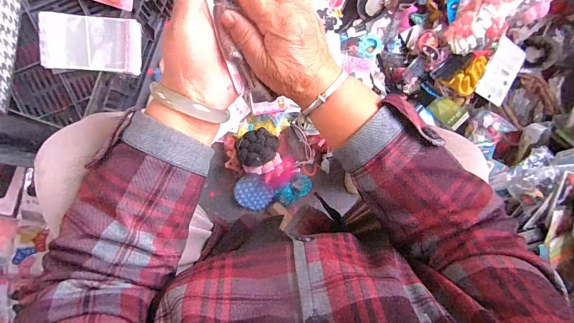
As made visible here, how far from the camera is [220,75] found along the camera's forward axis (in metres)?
0.286

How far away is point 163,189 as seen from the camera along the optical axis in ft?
0.913

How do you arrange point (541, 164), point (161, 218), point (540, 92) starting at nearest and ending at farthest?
point (161, 218)
point (541, 164)
point (540, 92)

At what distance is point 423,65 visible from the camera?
79.1 cm

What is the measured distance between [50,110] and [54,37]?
13.3cm

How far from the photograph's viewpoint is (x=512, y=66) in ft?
2.552

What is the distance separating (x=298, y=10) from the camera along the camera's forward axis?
0.270 metres

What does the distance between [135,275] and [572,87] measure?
104.6cm

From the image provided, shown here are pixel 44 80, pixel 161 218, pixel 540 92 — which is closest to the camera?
pixel 161 218

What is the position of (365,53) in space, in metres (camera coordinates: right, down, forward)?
(0.196, -0.269, 0.781)

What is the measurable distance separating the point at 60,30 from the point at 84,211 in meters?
0.467

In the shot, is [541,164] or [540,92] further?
[540,92]

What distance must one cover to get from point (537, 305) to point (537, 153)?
0.618 m

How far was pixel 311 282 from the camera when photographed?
258 mm

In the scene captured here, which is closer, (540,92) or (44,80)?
(44,80)

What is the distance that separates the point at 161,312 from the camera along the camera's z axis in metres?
0.255

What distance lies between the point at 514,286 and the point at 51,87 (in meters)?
0.753

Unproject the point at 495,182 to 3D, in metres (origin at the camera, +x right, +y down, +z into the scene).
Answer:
(0.543, 0.054, 0.820)

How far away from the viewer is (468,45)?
2.467ft

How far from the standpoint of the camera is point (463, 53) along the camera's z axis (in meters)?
0.761

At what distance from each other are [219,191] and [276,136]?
0.209 m

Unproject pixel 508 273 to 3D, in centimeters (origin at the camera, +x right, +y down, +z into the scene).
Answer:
(17.6, 8.9, 25.0)

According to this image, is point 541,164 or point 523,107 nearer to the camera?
point 541,164
